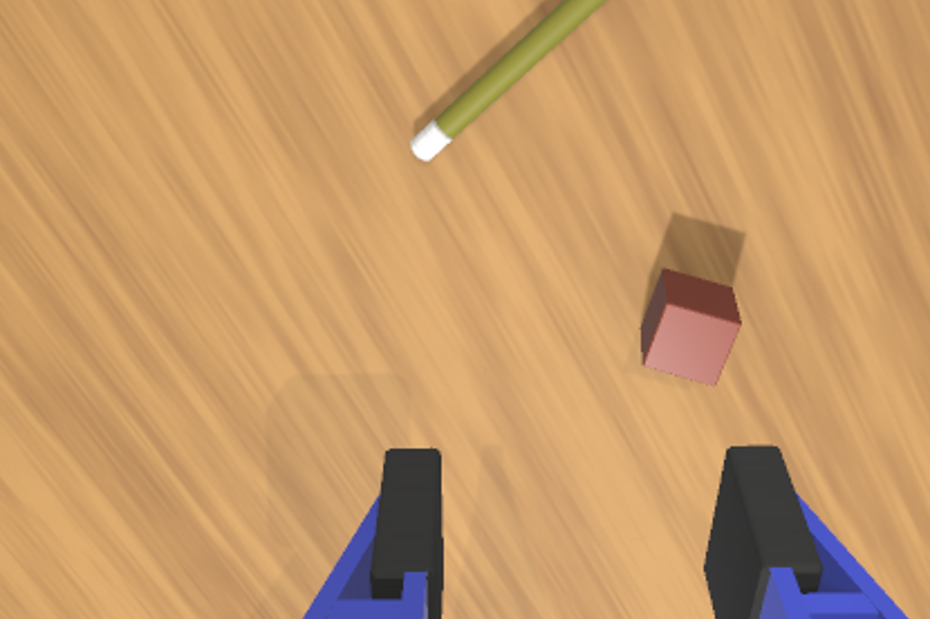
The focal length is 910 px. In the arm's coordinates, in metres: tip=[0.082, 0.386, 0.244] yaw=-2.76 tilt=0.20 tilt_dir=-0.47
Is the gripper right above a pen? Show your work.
Pen: pixel (559, 23)
Going straight down, the gripper lands at: (601, 66)
Gap right in the picture ≈ -0.012 m
Gap up in the picture ≈ 0.013 m
Picture right, in the arm's axes = (cos(yaw), sin(yaw)) = (cos(-2.76), sin(-2.76)) = (-0.928, -0.372)
Picture up, in the arm's axes = (-sin(yaw), cos(yaw)) = (0.372, -0.928)
Move = gap right * picture right + gap up * picture up = -0.012 * (-0.928, -0.372) + 0.013 * (0.372, -0.928) = (0.016, -0.008) m
Target = tip + move = (0.082, 0.386) + (0.016, -0.008) = (0.098, 0.378) m
Distance to move = sqrt(0.016^2 + (-0.008)^2) = 0.018 m
Lined up (within 0.02 m)? 0.018 < 0.02, so yes
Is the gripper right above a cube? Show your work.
Cube: pixel (689, 326)
Going straight down, the gripper lands at: (601, 66)
Gap right in the picture ≈ 0.030 m
Gap up in the picture ≈ -0.070 m
Picture right, in the arm's axes = (cos(yaw), sin(yaw)) = (cos(-2.76), sin(-2.76)) = (-0.928, -0.372)
Picture up, in the arm's axes = (-sin(yaw), cos(yaw)) = (0.372, -0.928)
Move = gap right * picture right + gap up * picture up = 0.030 * (-0.928, -0.372) + (-0.070) * (0.372, -0.928) = (-0.054, 0.054) m
Target = tip + move = (0.082, 0.386) + (-0.054, 0.054) = (0.028, 0.440) m
Distance to move = sqrt((-0.054)^2 + 0.054^2) = 0.076 m
Lined up (within 0.02 m)? 0.076 >= 0.02, so no
